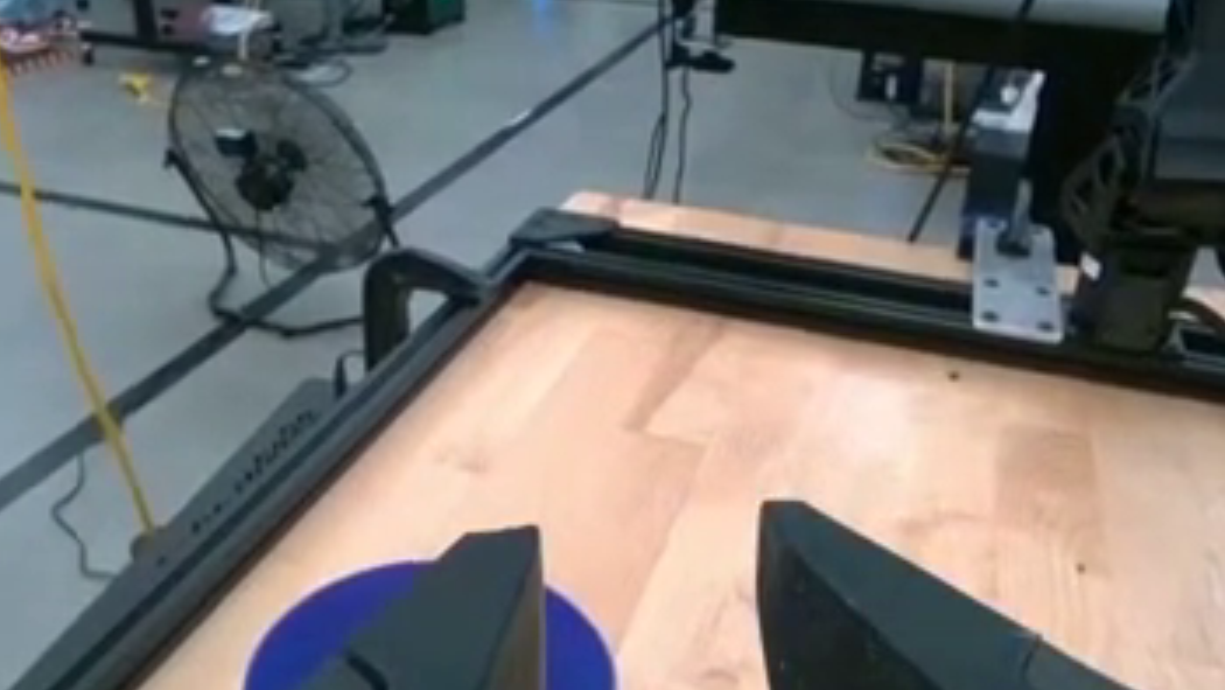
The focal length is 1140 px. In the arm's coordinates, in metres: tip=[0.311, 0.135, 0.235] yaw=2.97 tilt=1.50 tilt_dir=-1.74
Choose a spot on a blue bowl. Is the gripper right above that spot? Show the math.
Blue bowl: pixel (309, 632)
Going straight down, the gripper lands: below the image
Error right in the image: about -0.088 m
Error up in the image: about 0.231 m
Image right, in the arm's axes = (cos(yaw), sin(yaw)) = (cos(2.97), sin(2.97)) = (-0.985, 0.171)
Image up, in the arm's axes = (-sin(yaw), cos(yaw)) = (-0.171, -0.985)
Move = error right * image right + error up * image up = -0.088 * (-0.985, 0.171) + 0.231 * (-0.171, -0.985) = (0.047, -0.243) m
New position = tip + move = (0.311, 0.135) + (0.047, -0.243) = (0.358, -0.108) m
Length of the move = sqrt(0.047^2 + (-0.243)^2) = 0.248 m
Lined up (within 0.02 m)? 0.248 >= 0.02, so no
